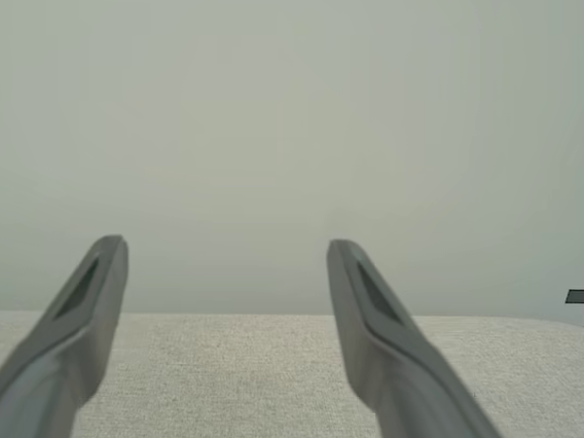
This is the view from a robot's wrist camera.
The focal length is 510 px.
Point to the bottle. There isn't a bottle in this view.
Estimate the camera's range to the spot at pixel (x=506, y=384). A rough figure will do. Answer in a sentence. The spot at pixel (x=506, y=384) has a depth from the camera of 15 inches.
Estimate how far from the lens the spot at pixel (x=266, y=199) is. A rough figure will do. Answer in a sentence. The spot at pixel (x=266, y=199) lies at roughly 24 inches from the camera.
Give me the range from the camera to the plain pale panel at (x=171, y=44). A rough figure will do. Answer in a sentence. The distance from the camera to the plain pale panel at (x=171, y=44) is 21 inches.
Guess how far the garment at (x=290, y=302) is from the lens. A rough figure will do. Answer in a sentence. No garment in view, so I can't say.
